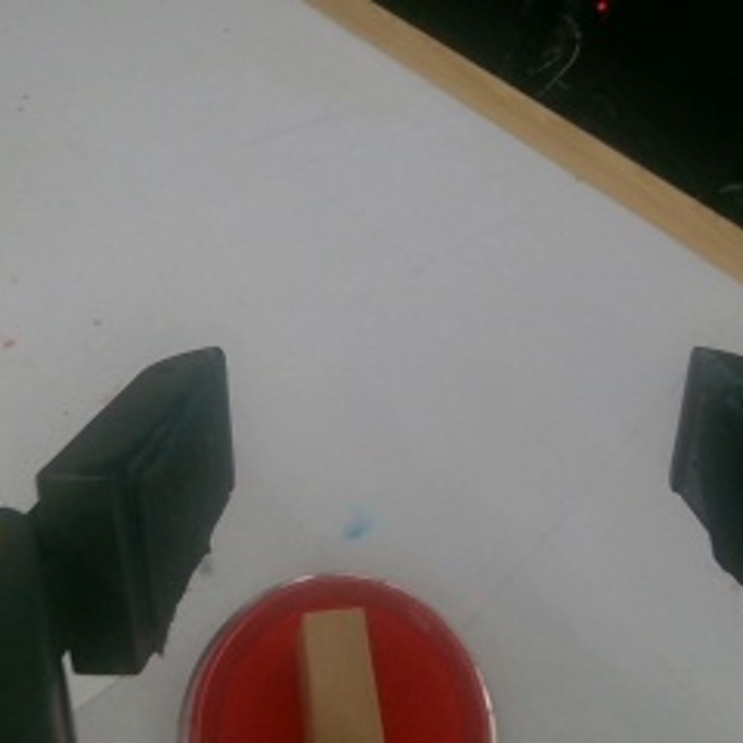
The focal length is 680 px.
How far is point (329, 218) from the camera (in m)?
0.325
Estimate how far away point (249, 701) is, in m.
0.166
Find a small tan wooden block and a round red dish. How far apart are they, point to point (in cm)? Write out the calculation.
Small tan wooden block: at (342, 701), depth ≈ 14.8 cm
Round red dish: at (239, 704), depth ≈ 16.5 cm
Gap in the image plane ≈ 2.8 cm
Depth gap = 16.5 − 14.8 = 1.7 cm
Straight-line distance = √(gap in the image plane² + depth gap²) = √(2.8² + 1.7²) = 3.3 cm
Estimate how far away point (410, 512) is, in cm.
22.8
